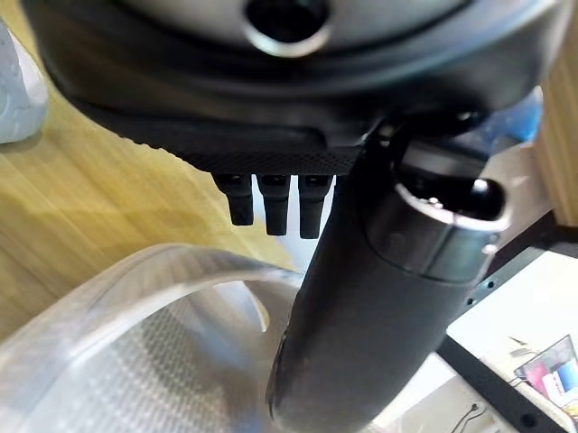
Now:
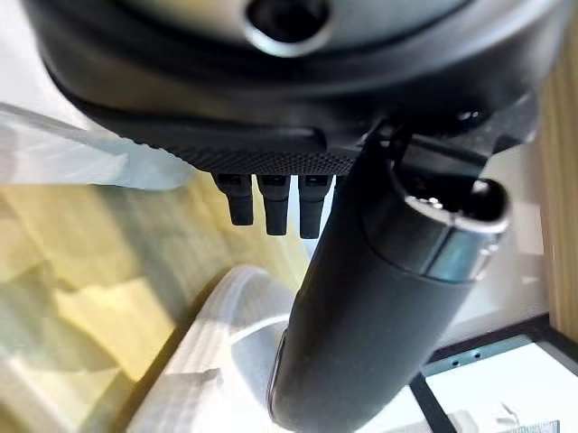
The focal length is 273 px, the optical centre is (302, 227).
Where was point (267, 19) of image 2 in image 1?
on the gripper
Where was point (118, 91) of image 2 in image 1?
on the gripper
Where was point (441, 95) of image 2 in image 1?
on the gripper
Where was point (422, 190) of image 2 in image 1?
on the gripper
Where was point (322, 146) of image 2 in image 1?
on the gripper
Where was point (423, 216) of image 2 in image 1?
on the gripper
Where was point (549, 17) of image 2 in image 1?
on the gripper
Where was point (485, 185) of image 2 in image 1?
on the gripper
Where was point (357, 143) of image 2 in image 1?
on the gripper
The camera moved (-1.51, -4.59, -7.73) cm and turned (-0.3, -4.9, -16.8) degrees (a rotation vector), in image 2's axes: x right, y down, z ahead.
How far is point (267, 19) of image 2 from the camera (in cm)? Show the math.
Same point in image 1: it moves with the camera, so can't triangulate
Depth: about 4.1 cm
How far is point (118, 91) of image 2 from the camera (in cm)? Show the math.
Same point in image 1: it moves with the camera, so can't triangulate
Depth: about 5.2 cm
